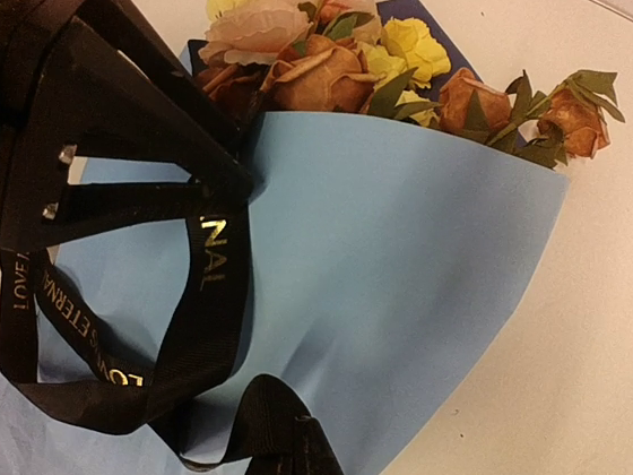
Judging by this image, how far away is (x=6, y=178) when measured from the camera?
6.9cm

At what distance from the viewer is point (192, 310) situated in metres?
0.13

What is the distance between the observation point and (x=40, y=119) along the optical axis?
6.8cm

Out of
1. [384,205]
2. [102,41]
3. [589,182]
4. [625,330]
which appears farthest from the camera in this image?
[589,182]

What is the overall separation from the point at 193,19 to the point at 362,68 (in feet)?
0.86

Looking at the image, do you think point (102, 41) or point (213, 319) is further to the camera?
point (213, 319)

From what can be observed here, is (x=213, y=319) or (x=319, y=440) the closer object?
(x=319, y=440)

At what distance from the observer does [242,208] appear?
0.14m

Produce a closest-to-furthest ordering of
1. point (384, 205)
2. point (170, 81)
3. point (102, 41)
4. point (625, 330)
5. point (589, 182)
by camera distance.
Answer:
point (102, 41)
point (170, 81)
point (384, 205)
point (625, 330)
point (589, 182)

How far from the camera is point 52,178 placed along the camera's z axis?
79 millimetres

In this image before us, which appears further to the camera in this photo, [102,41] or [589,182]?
[589,182]

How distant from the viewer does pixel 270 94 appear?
5.97 inches

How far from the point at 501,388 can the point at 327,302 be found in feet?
0.38

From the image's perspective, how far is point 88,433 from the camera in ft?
0.53

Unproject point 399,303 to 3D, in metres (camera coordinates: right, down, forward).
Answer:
(0.029, 0.023, 0.133)

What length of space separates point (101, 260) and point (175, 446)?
0.341 feet

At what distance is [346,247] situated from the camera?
0.13m

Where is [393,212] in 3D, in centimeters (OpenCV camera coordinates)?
(2.6, -0.9, 13.2)

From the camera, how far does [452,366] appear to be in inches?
5.40

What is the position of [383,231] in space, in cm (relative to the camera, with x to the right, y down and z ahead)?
(2.3, -0.2, 13.1)

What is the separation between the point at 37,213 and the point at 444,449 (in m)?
0.20

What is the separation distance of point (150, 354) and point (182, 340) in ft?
0.16
